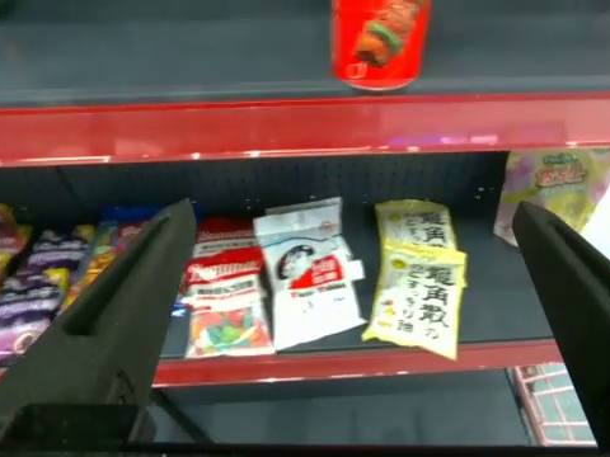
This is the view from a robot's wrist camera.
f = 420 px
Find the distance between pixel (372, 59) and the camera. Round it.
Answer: 28cm
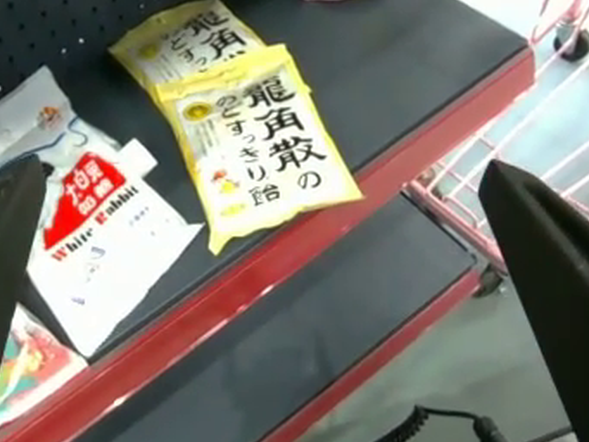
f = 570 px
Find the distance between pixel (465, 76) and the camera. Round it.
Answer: 57cm
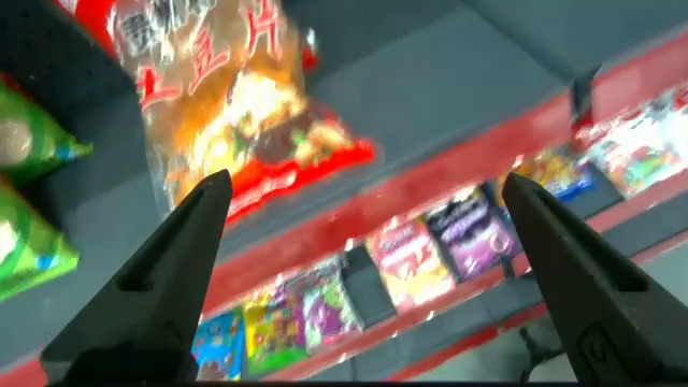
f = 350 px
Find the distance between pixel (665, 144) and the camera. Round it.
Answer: 63cm
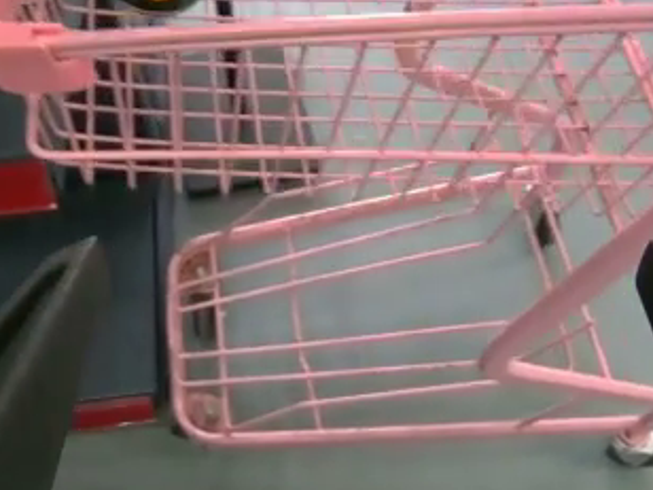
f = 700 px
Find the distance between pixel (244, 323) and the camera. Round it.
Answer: 100cm
